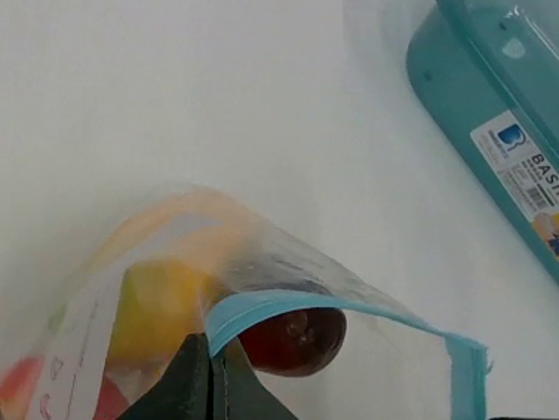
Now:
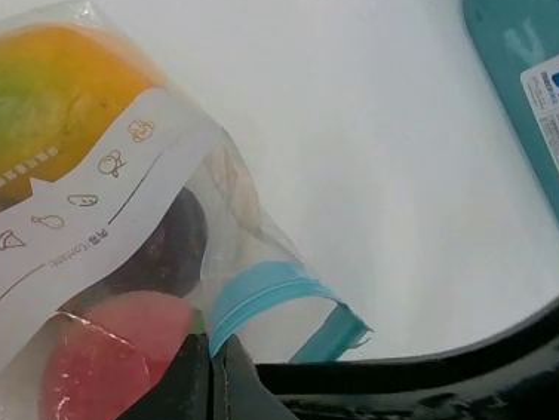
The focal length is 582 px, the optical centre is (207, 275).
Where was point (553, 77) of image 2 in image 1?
[499, 135]
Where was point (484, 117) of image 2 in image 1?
[444, 177]
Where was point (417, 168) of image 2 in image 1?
[375, 247]
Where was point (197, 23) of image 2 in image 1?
[140, 169]
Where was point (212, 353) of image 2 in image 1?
on the gripper
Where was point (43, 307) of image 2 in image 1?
out of view
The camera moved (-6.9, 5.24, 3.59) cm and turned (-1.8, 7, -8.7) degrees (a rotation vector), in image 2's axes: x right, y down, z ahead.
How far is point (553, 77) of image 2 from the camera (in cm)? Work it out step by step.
Match in image 1: (499, 135)
Lens distortion: small
Corrected for the turn = (499, 135) rotated by (1.8, -7, 8.7) degrees = (434, 162)
Disparity in x = 434 - 553 = -119 px
Pixels from centre = 434 - 207 = 227 px
Depth = (focal length × move right - pixels from centre × move ahead) / disparity = (582 × (-6.9) - 227 × 3.59) / (-119) = (-4015.8 - 814.93) / (-119) = -4830.73 / (-119) = 40.6 cm
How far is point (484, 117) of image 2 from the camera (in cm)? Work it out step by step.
Match in image 1: (444, 177)
Lens distortion: small
Corrected for the turn = (444, 177) rotated by (1.8, -7, 8.7) degrees = (379, 193)
Disparity in x = 379 - 484 = -105 px
Pixels from centre = 379 - 207 = 172 px
Depth = (focal length × move right - pixels from centre × move ahead) / disparity = (582 × (-6.9) - 172 × 3.59) / (-105) = (-4015.8 - 617.48) / (-105) = -4633.28 / (-105) = 44.1 cm
